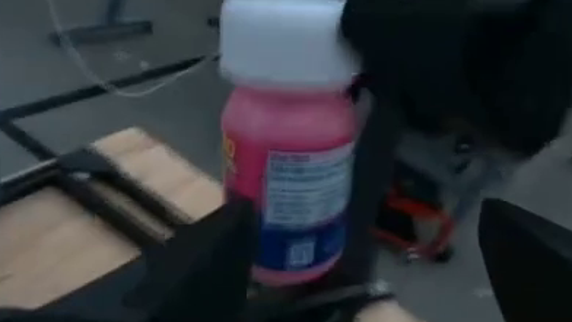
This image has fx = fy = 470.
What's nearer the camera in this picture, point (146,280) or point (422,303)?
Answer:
Point (146,280)
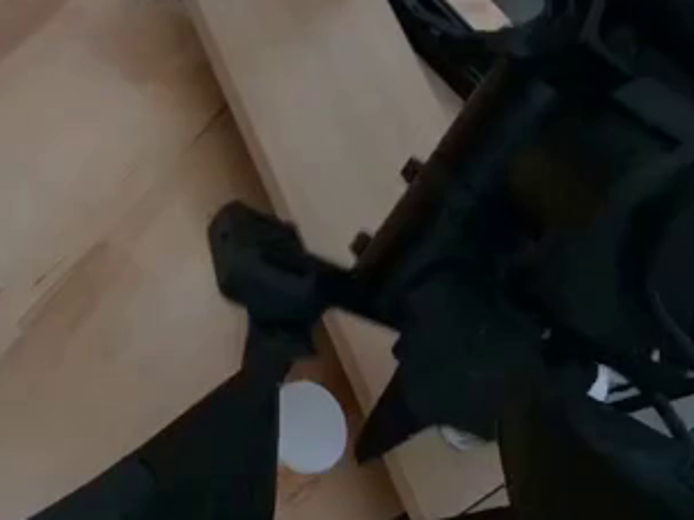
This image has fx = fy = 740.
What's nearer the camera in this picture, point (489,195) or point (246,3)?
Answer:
Point (489,195)
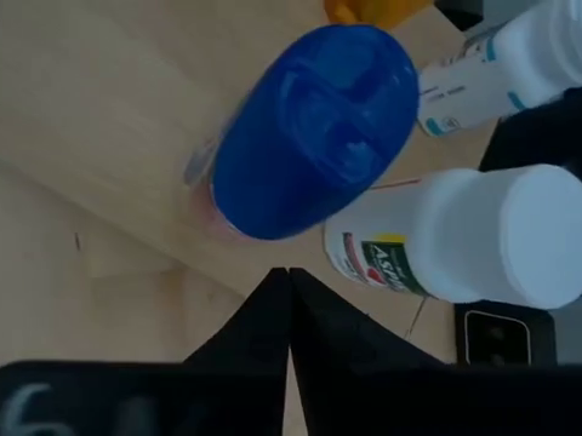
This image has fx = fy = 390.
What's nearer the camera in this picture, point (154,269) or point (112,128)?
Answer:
Point (112,128)
